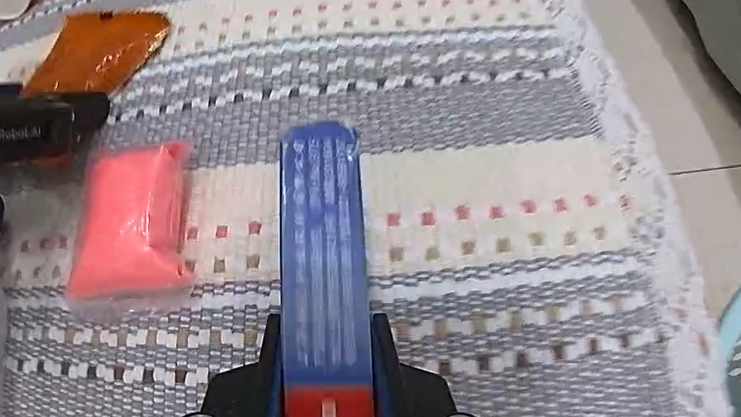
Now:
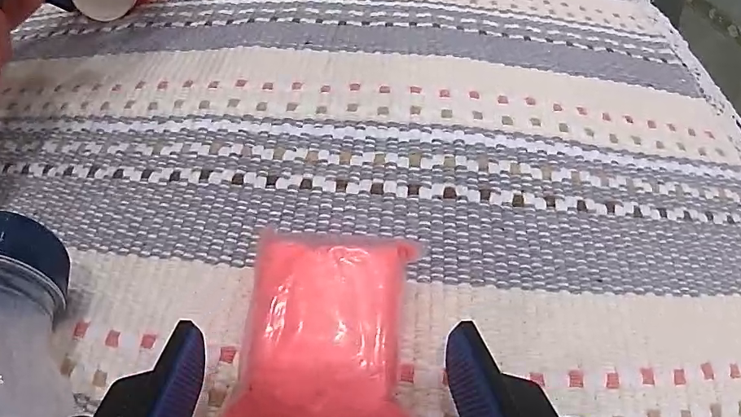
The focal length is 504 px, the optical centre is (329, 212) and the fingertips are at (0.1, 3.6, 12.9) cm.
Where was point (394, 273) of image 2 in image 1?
[165, 168]
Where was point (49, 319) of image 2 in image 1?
out of view
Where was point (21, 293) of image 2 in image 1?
out of view
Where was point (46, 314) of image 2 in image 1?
out of view
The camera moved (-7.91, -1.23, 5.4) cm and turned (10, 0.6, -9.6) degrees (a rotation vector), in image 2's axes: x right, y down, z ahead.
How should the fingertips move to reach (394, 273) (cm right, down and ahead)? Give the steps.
Match in image 1: (165, 168)
Lens distortion: small
Corrected for the turn = (165, 168) rotated by (-10, -0.6, 9.6) degrees = (162, 229)
Shift in x = 162 − 394 = -232 px
Pixels from centre = 162 − 329 = -167 px
Depth = (focal length × move right − pixels from centre × move ahead) ÷ shift = (504 × (-7.91) − (-167) × 5.4) ÷ (-232) = (-3986.64 − (-901.8)) ÷ (-232) = -3084.84 ÷ (-232) = 13.3 cm
Right of the camera = (x − centre x) × depth ÷ focal length = (394 − 329) × 13.3 ÷ 504 = 1.7 cm
Down from the camera = (y − centre y) × depth ÷ focal length = (273 − 212) × 13.3 ÷ 504 = 1.6 cm
From the fingertips = (right, down, depth) − fingertips = (1.7, 1.6, 13.3) − (0.1, 3.6, 12.9) = (1.6, -2.0, 0.4) cm
If I closed now, would that point be between the fingertips? no
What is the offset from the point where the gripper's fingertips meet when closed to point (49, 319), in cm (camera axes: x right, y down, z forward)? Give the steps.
Match in image 1: out of view, so can't triangulate
Estimated depth ≈ 12.7 cm
Right of the camera ≈ -8.1 cm
Down from the camera ≈ 3.1 cm
From the fingertips = (right, down, depth) − fingertips = (-8.1, 3.1, 12.7) − (0.1, 3.6, 12.9) = (-8.2, -0.5, -0.2) cm
If I closed now, would that point be between the fingertips? no
